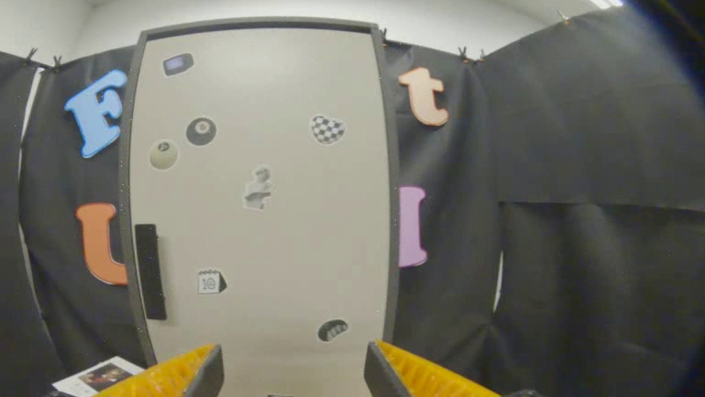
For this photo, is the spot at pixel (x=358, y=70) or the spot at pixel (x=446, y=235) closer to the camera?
Looks like the spot at pixel (x=358, y=70).
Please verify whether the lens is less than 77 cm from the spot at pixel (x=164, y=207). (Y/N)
Y
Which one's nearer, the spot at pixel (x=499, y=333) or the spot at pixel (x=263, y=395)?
That would be the spot at pixel (x=263, y=395).
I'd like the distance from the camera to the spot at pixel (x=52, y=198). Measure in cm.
Around 73.1 cm.
